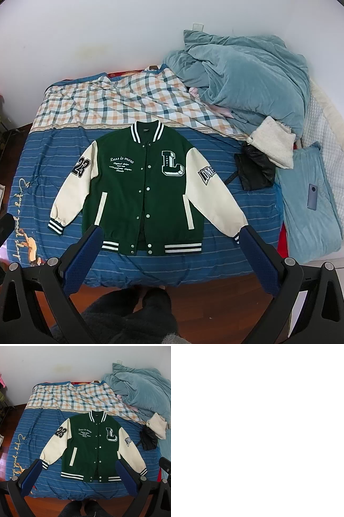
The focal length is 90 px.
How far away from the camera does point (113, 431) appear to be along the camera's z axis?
0.633m

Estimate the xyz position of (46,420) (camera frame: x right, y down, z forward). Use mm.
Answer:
(-308, -86, 664)

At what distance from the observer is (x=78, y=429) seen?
2.076 feet

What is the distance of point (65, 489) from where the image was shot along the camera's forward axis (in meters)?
0.415

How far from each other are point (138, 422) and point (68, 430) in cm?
60.2

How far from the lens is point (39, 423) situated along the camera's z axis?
2.119 ft

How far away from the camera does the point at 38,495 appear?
15.22 inches

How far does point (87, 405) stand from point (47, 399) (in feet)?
1.320

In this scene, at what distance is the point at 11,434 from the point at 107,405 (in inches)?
54.45

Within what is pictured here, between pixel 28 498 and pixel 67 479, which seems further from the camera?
pixel 28 498

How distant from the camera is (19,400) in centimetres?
125.8

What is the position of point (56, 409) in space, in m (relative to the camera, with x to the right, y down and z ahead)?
(-0.245, -0.193, 0.736)

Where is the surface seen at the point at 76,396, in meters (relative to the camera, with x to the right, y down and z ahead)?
(-0.084, -0.342, 0.822)

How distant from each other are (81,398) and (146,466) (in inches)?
31.68

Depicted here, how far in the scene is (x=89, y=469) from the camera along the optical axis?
0.482m

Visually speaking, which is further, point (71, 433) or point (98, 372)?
point (98, 372)

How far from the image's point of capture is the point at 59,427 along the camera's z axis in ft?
2.063

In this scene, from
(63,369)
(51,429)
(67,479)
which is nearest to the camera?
(67,479)

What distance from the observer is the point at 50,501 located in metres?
0.672

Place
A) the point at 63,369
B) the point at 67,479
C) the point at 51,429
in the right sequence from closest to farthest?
the point at 67,479 < the point at 51,429 < the point at 63,369

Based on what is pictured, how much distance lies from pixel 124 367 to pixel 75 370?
0.576 meters

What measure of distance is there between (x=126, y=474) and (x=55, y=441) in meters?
0.545
